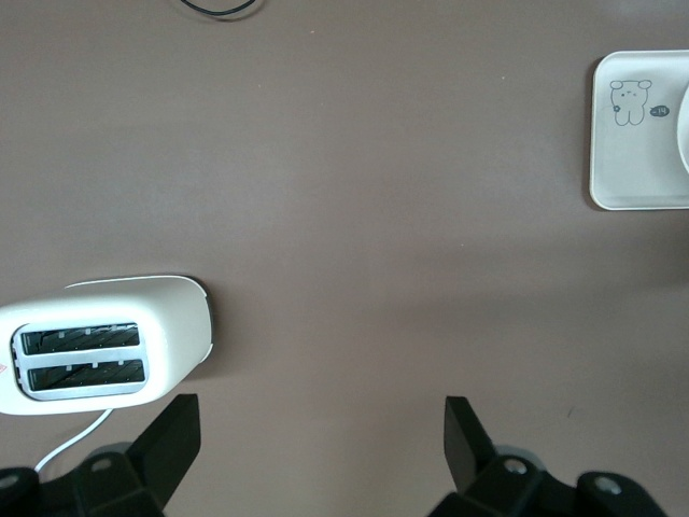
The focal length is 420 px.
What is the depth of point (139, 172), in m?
0.59
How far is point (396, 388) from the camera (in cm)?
63.4
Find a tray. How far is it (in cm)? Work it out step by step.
Location: (640, 121)
Opposite edges: (639, 52), (639, 209)
Apparent size = 209 - 52 = 157 px
Physical size ~ 22.1 cm
Distance from the camera = focal length * physical size / apparent size = 420 * 22.1 / 157 = 59.1 cm
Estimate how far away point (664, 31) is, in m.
0.59
